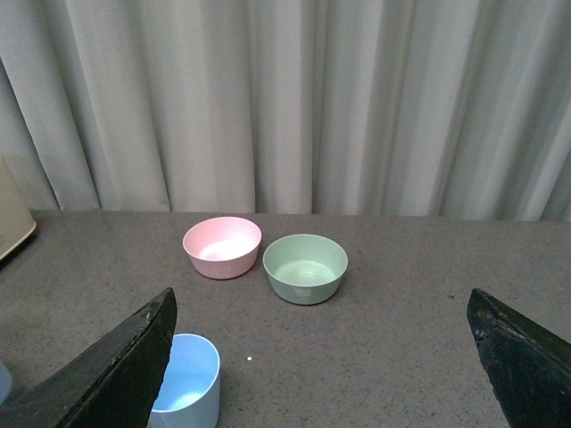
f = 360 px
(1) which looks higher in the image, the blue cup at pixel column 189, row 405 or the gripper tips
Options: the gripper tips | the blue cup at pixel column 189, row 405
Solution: the gripper tips
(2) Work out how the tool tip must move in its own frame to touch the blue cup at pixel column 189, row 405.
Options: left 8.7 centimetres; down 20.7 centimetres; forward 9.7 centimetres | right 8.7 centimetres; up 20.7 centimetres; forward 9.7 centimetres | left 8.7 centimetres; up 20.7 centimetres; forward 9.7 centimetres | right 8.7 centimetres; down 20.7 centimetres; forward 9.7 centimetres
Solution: left 8.7 centimetres; down 20.7 centimetres; forward 9.7 centimetres
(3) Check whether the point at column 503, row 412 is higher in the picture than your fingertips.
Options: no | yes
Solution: no
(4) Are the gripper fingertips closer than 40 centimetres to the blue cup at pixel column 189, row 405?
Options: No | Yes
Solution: Yes
